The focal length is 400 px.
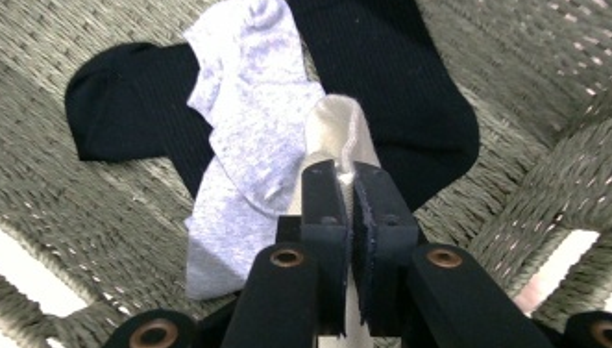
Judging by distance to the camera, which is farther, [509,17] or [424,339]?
[509,17]

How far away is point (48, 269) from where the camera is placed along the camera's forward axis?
19.7 centimetres

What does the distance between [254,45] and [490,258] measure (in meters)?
0.181

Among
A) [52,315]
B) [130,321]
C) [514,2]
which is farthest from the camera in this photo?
[514,2]

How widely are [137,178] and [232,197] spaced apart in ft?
0.247

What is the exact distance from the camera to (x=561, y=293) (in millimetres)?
148

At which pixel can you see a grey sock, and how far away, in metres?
(252, 106), 0.236 metres

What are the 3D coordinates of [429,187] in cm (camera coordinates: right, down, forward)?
(7.6, 0.9, 24.8)

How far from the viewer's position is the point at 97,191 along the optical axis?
26.4 centimetres

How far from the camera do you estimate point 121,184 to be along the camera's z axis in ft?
0.863

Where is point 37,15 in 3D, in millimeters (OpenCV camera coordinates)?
(-180, -106, 267)

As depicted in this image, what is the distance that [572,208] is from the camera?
182 mm

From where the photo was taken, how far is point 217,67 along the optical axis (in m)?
0.235

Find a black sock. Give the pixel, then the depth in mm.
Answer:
[387, 60], 246 mm

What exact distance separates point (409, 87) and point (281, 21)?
0.089 m

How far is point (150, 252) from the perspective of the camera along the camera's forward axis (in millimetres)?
263

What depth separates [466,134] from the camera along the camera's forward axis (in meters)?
0.243

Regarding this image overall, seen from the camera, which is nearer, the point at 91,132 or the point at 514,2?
the point at 514,2

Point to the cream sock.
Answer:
(335, 137)

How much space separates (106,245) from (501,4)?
0.887ft
